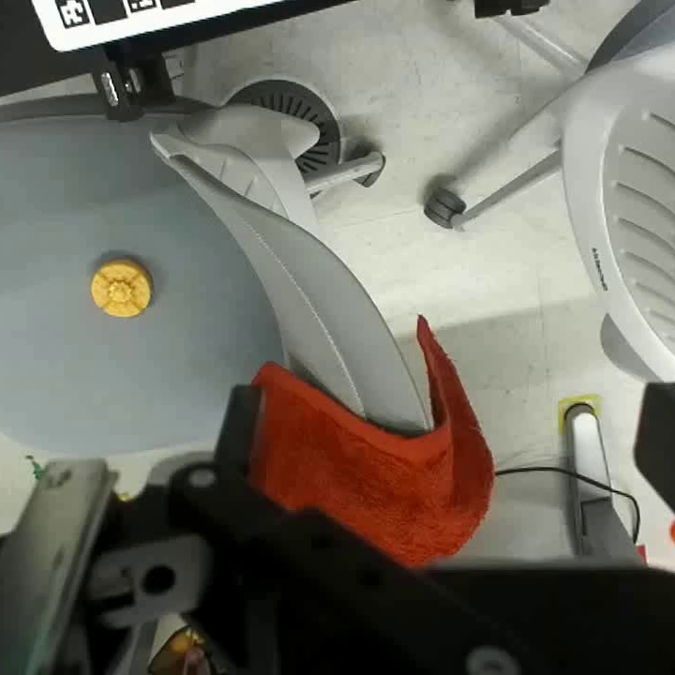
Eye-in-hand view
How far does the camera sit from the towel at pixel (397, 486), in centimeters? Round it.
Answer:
Looks like 45 cm.
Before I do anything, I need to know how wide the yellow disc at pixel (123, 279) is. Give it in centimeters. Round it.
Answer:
Just about 7 cm.
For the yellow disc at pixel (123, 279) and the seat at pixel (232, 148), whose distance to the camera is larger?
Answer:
The yellow disc is the more distant one.
